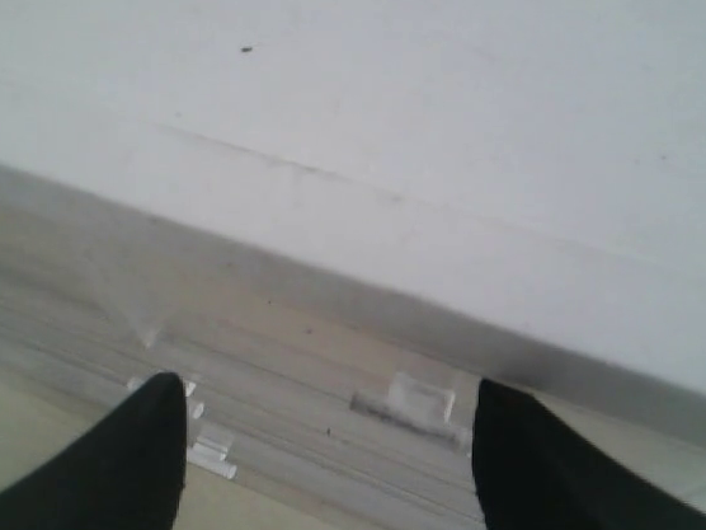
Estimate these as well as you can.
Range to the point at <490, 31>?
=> about 139 millimetres
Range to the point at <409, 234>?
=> about 110 millimetres
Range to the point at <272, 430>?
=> about 223 millimetres
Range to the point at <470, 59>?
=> about 134 millimetres
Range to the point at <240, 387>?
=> about 199 millimetres
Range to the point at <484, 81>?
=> about 130 millimetres
